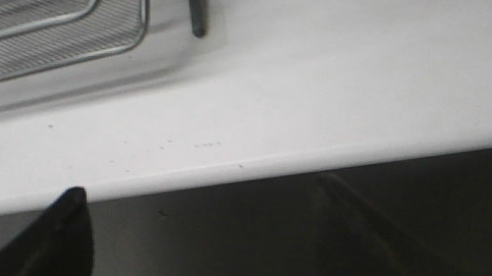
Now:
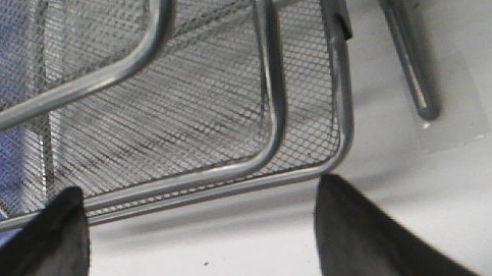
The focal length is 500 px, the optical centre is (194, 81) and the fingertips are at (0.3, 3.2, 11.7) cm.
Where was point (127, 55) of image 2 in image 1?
out of view
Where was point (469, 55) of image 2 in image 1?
[225, 4]
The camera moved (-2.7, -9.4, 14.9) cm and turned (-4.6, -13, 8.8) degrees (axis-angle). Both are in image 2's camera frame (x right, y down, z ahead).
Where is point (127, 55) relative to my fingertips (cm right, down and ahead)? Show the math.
Same point in image 1: out of view, so can't triangulate
Estimated depth ≈ 14.2 cm
Right of the camera = (x - centre x) · depth / focal length = (127 - 194) · 14.2 / 500 = -1.9 cm
Down from the camera = (y - centre y) · depth / focal length = (55 - 81) · 14.2 / 500 = -0.7 cm
Offset = (right, down, depth) - fingertips = (-1.9, -0.7, 14.2) - (0.3, 3.2, 11.7) = (-2.2, -3.9, 2.5) cm
If I closed now, would that point be between the fingertips? no
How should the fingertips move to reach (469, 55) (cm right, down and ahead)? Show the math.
Same point in image 1: (225, 4)
Lens distortion: small
Corrected for the turn = (225, 4) rotated by (4.6, 13, -8.8) degrees = (327, -55)
Parallax in x = 327 - 469 = -142 px
Pixels from centre = 327 - 194 = 133 px
Depth = (focal length · move right - pixels from centre · move ahead) / parallax = (500 · (-2.7) - 133 · 14.9) / (-142) = (-1350 - 1981.7) / (-142) = -3331.7 / (-142) = 23.5 cm
Right of the camera = (x - centre x) · depth / focal length = (469 - 194) · 23.5 / 500 = 12.9 cm
Down from the camera = (y - centre y) · depth / focal length = (55 - 81) · 23.5 / 500 = -1.2 cm
Offset = (right, down, depth) - fingertips = (12.9, -1.2, 23.5) - (0.3, 3.2, 11.7) = (12.6, -4.4, 11.8) cm
If I closed now, would that point be between the fingertips? no
